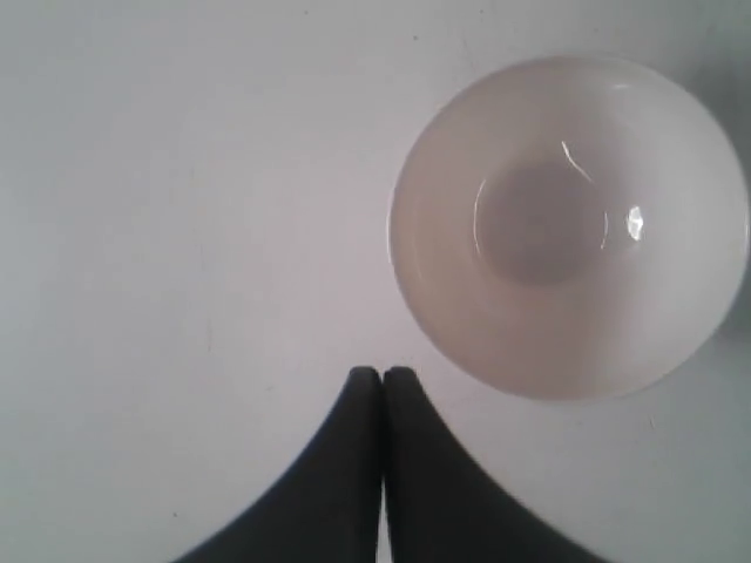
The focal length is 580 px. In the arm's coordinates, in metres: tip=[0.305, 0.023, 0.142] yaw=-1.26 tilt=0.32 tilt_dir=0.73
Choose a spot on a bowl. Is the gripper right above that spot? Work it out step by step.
Bowl: at (570, 222)
Where the gripper would land: (417, 309)
Error right in the image ≈ 0.063 m
Error up in the image ≈ 0.037 m
Image right, in the arm's axes = (cos(yaw), sin(yaw)) = (cos(-1.26), sin(-1.26)) = (0.306, -0.952)
Image up, in the arm's axes = (-sin(yaw), cos(yaw)) = (0.952, 0.306)
Move = error right × image right + error up × image up = 0.063 × (0.306, -0.952) + 0.037 × (0.952, 0.306) = (0.055, -0.049) m
Target = tip + move = (0.305, 0.023) + (0.055, -0.049) = (0.360, -0.026) m
Distance to move = √(0.055² + (-0.049)²) = 0.074 m
Lined up (within 0.02 m)? 0.074 ≥ 0.02, so no
